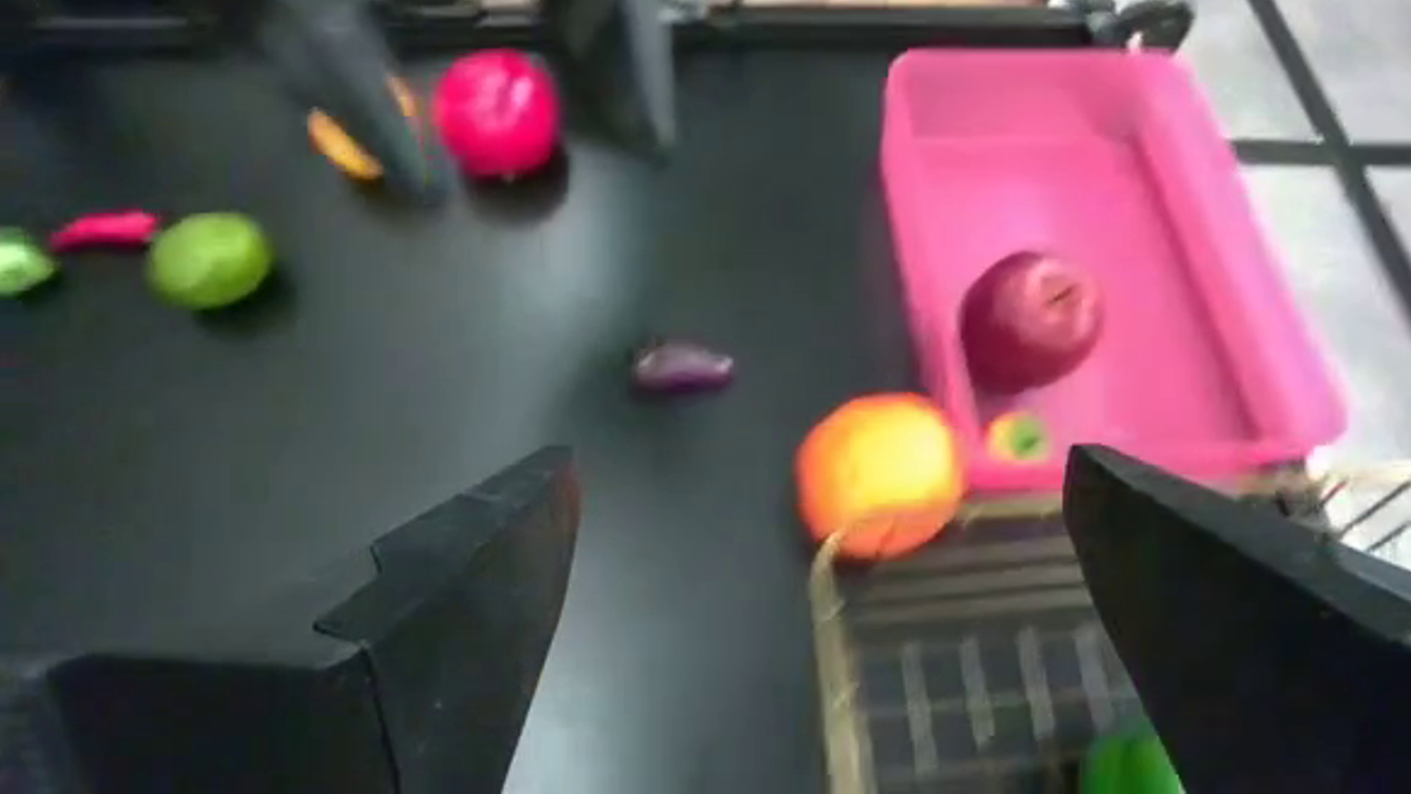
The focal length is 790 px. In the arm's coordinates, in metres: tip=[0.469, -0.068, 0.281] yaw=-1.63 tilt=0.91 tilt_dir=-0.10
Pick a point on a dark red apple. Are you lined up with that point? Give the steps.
Dark red apple: at (1032, 308)
Spot straight below the gripper: (757, 726)
Error right in the picture ≈ 0.124 m
Error up in the picture ≈ 0.171 m
Picture right, in the arm's axes = (cos(yaw), sin(yaw)) = (cos(-1.63), sin(-1.63)) = (-0.059, -0.998)
Picture up, in the arm's axes = (-sin(yaw), cos(yaw)) = (0.998, -0.059)
Move = error right × picture right + error up × picture up = 0.124 × (-0.059, -0.998) + 0.171 × (0.998, -0.059) = (0.163, -0.134) m
New position = tip + move = (0.469, -0.068) + (0.163, -0.134) = (0.632, -0.202) m
Length of the move = √(0.163² + (-0.134)²) = 0.211 m
Lined up (within 0.02 m)? 0.211 ≥ 0.02, so no
